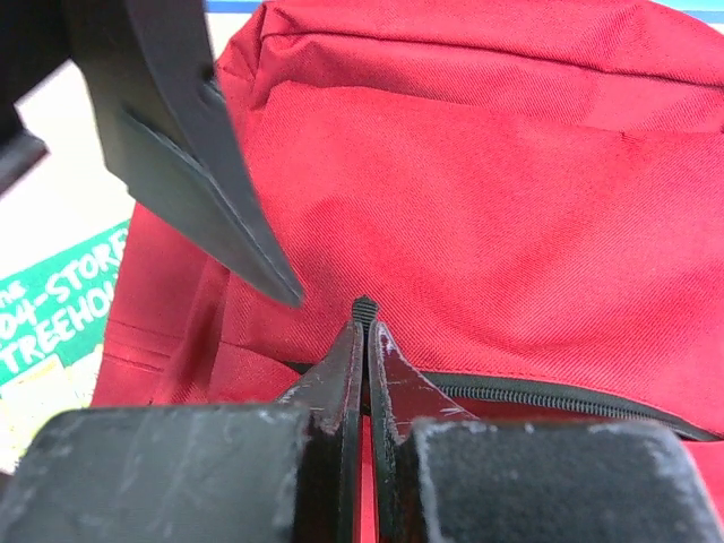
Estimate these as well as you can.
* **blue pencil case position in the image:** Not found
* **depth order the surface at column 456, row 27 vs the surface at column 423, row 328 - farther:** The surface at column 456, row 27
